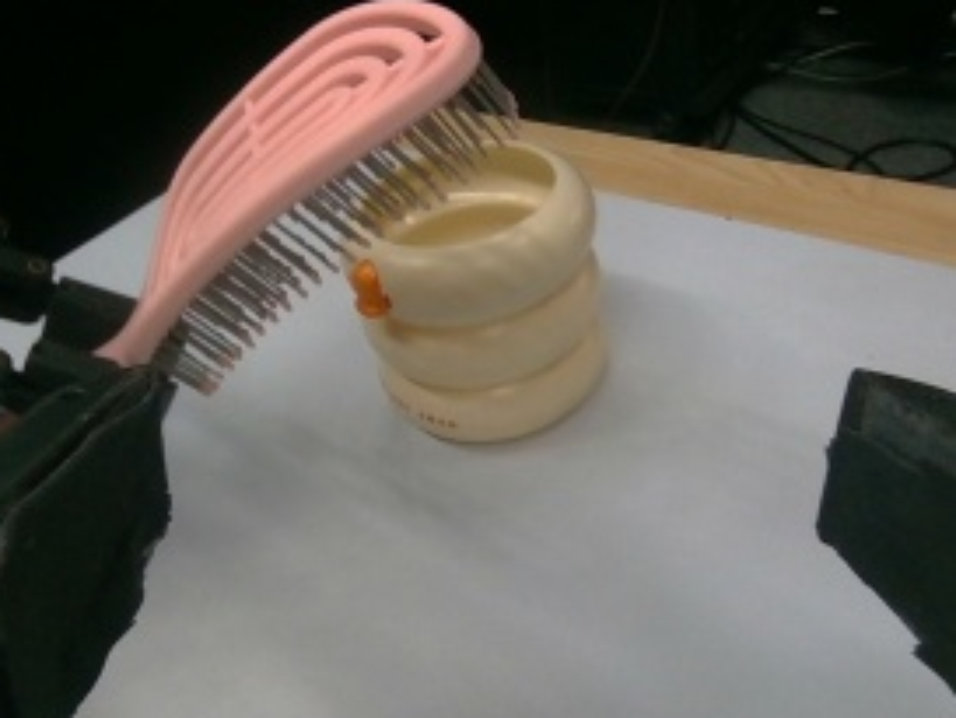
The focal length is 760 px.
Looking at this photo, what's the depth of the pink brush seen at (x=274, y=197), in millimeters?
165 millimeters, roughly.
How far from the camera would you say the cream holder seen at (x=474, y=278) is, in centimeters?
About 26.6 centimeters.
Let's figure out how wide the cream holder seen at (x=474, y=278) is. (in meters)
Close to 0.096 meters.
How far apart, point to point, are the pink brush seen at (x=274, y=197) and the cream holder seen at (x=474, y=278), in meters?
That's roughly 0.114 meters.
